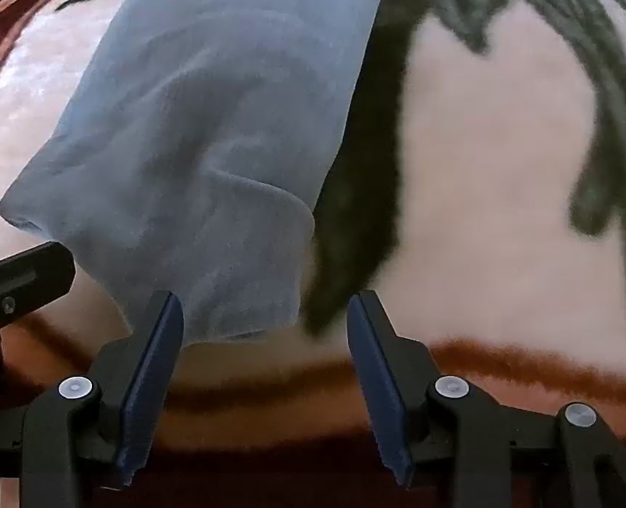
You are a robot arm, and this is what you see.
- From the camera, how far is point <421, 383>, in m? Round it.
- Around 0.09m.
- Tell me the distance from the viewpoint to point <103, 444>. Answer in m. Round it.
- Around 0.07m.
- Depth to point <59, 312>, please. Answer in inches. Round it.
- Around 8in.
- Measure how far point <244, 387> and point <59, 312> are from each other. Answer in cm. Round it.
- Around 10cm.
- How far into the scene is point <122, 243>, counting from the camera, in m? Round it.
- Around 0.16m.
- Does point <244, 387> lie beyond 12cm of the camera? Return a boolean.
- True
